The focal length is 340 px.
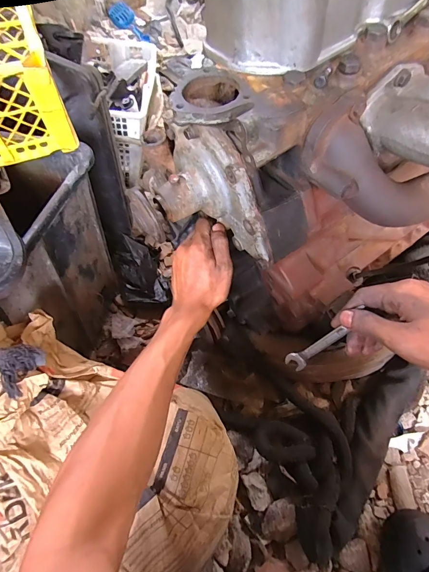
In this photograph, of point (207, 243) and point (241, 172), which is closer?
point (241, 172)

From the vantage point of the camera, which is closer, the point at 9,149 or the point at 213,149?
the point at 213,149

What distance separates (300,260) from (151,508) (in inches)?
15.73

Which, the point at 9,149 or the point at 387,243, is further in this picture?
the point at 387,243

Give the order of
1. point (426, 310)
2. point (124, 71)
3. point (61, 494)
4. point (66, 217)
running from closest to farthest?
point (61, 494) < point (426, 310) < point (66, 217) < point (124, 71)

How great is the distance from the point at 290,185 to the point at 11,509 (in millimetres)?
488

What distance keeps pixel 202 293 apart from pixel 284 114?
203mm

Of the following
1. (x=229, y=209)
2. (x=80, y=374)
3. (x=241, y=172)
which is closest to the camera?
(x=241, y=172)

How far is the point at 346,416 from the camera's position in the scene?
25.22 inches

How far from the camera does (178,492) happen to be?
380 mm

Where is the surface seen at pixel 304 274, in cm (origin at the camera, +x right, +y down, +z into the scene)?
(14.7, -1.8, 55.3)

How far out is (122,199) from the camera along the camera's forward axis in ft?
2.582

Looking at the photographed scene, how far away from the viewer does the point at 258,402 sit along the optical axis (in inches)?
25.98

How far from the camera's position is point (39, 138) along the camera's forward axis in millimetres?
502

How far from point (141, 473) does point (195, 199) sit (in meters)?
0.274

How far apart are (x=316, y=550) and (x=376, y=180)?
1.824ft

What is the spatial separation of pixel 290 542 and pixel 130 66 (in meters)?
1.257

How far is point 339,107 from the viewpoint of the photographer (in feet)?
1.035

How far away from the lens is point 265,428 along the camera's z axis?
609 millimetres

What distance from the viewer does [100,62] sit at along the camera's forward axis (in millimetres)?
1055

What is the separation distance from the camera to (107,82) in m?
0.945

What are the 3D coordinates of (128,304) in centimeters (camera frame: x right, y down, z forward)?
(-20.9, 4.4, 81.7)

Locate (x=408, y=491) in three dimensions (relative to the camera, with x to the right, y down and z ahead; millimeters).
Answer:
(352, 372, 604)
